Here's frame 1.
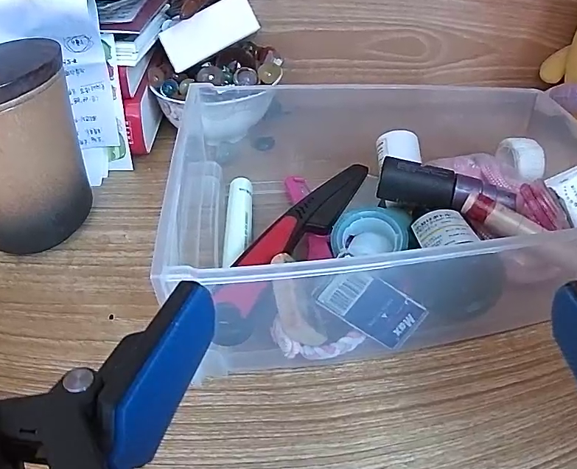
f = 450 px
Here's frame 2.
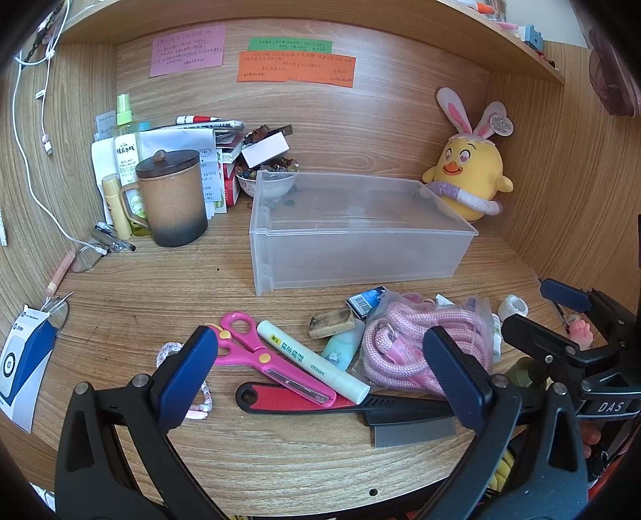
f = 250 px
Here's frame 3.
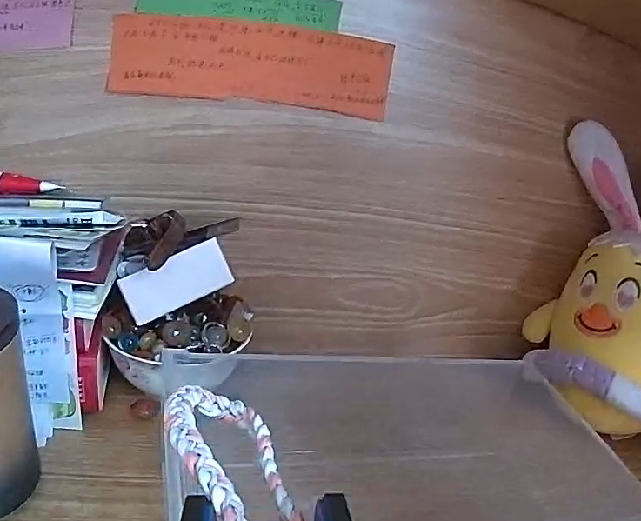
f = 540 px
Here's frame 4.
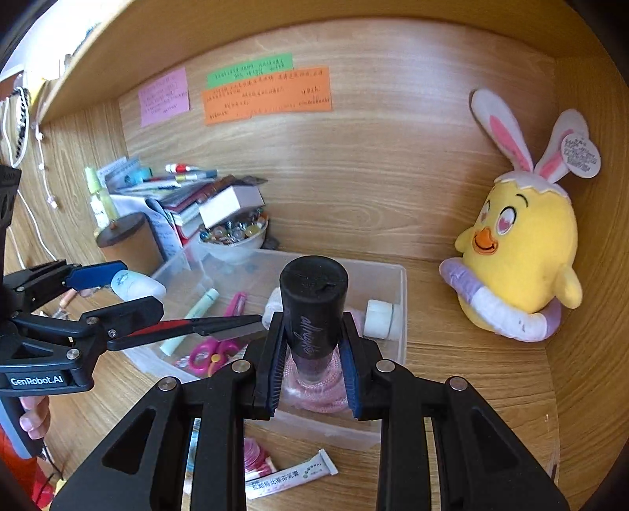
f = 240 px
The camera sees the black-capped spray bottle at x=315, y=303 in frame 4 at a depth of 0.078 meters.
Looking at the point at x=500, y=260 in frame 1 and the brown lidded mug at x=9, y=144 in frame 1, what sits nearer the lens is the point at x=500, y=260 in frame 1.
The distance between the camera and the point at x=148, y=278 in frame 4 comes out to 0.138 meters.
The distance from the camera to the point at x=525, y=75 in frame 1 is 0.417 meters.
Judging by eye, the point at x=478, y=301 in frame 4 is 0.175 meters from the camera.
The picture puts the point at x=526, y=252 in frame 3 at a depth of 0.490 meters.
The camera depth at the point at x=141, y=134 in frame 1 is 0.321 meters.
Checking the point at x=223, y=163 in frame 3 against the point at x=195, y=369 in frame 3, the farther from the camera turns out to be the point at x=223, y=163 in frame 3.
